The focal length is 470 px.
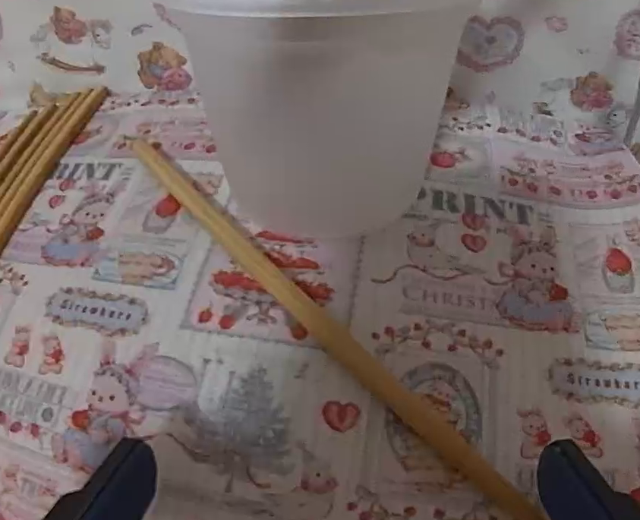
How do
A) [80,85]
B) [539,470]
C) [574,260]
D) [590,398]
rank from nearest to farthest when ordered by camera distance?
[539,470] < [590,398] < [574,260] < [80,85]

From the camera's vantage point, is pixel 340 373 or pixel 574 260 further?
pixel 574 260

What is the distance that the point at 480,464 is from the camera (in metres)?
0.11

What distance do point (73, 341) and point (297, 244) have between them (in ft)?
0.28

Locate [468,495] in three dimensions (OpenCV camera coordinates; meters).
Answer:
(0.040, 0.063, 0.109)

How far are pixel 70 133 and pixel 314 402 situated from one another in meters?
0.18

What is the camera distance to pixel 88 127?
0.21 metres

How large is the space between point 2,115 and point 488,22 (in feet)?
0.91

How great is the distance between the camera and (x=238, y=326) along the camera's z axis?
14.3cm

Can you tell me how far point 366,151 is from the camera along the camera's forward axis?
130mm

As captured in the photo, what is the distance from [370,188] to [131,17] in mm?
150

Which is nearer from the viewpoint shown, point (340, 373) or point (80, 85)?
point (340, 373)

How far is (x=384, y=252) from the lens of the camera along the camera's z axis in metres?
0.16

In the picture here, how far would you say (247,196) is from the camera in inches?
6.37

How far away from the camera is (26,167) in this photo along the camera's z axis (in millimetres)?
191

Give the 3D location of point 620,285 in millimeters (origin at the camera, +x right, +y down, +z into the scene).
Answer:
(109, 7, 144)

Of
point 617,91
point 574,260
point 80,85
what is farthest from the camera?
point 80,85

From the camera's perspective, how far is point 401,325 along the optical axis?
0.465 ft

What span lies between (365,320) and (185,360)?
5.7 centimetres

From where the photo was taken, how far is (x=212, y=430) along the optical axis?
0.12 m

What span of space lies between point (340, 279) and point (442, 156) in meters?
0.08

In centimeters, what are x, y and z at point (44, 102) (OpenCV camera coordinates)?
(-16.5, -9.8, 23.2)

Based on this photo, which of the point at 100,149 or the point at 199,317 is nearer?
the point at 199,317
